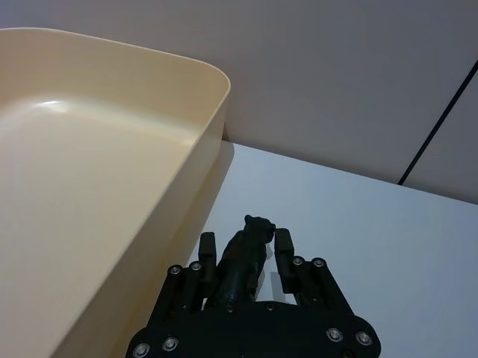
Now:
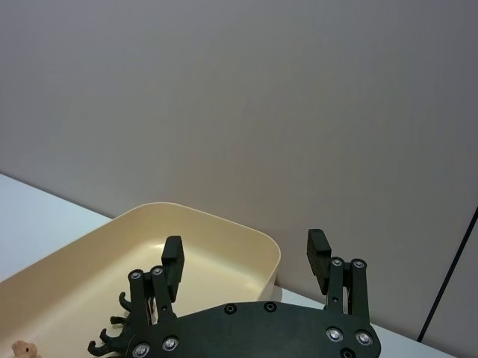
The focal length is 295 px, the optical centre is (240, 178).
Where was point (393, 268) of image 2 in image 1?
[385, 94]
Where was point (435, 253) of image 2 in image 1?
[448, 61]
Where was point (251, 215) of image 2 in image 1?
[180, 34]
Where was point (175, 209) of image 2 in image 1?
[56, 39]
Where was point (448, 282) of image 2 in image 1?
[455, 103]
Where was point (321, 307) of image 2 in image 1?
[286, 161]
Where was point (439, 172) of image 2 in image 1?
out of view
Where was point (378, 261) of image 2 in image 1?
[366, 85]
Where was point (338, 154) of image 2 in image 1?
out of view
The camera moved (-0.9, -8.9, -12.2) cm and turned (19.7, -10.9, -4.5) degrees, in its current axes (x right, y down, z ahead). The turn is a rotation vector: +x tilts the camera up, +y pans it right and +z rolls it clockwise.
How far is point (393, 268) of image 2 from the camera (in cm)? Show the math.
Same point in image 1: (385, 94)
Lens distortion: small
With the camera's turn undone = (385, 94) rotated by (-19.7, 10.9, 4.5) degrees = (459, 209)
Disparity in x = 459 − 393 = 66 px
Pixels from centre = 459 − 240 = 219 px
Depth = (focal length × move right − pixels from centre × move ahead) / disparity = (295 × (-0.9) − 219 × (-12.2)) / 66 = (-265.5 − (-2671.8)) / 66 = 2406.3 / 66 = 36.5 cm
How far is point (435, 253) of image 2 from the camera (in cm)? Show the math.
Same point in image 1: (448, 61)
Lens distortion: small
With the camera's turn undone = (448, 61) rotated by (-19.7, 10.9, 4.5) degrees = (532, 178)
Disparity in x = 532 − 435 = 97 px
Pixels from centre = 532 − 240 = 292 px
Depth = (focal length × move right − pixels from centre × move ahead) / disparity = (295 × (-0.9) − 292 × (-12.2)) / 97 = (-265.5 − (-3562.4)) / 97 = 3296.9 / 97 = 34.0 cm
